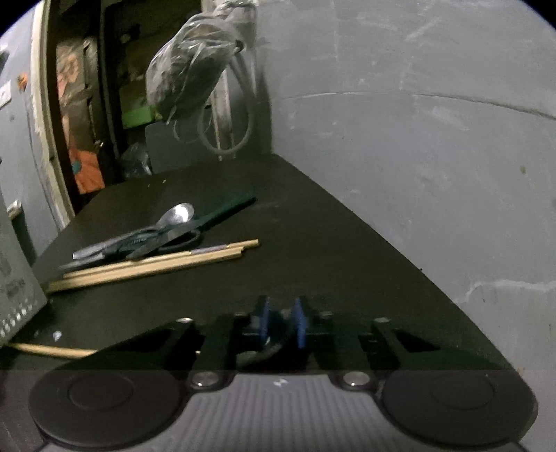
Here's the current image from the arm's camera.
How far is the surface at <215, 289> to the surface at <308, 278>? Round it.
Roughly 8 cm
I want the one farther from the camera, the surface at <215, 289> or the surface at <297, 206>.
The surface at <297, 206>
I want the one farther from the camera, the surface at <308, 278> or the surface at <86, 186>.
The surface at <86, 186>
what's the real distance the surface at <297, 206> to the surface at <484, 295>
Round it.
Roughly 25 cm
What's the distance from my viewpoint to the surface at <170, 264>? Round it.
Roughly 23 cm
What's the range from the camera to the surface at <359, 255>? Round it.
Roughly 23 cm
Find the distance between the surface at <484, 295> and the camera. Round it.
Roughly 13 cm
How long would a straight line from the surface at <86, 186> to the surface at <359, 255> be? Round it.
Roughly 187 cm
